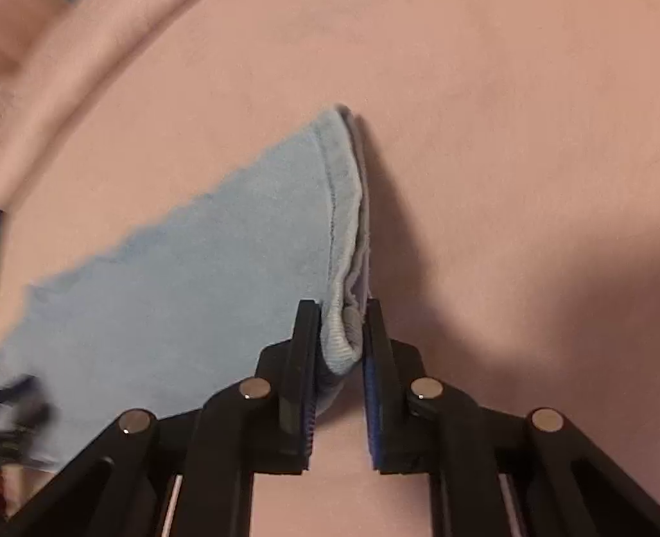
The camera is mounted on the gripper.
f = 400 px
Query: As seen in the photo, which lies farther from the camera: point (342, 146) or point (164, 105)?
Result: Point (164, 105).
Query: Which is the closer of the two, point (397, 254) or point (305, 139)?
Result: Point (397, 254).
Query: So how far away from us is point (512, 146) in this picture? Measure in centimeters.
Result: About 17.2 centimeters.
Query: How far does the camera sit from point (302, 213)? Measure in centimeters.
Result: About 20.3 centimeters.
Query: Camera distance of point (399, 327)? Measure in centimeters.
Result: About 17.9 centimeters.
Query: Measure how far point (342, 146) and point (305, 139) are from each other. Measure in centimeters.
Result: About 2.6 centimeters.
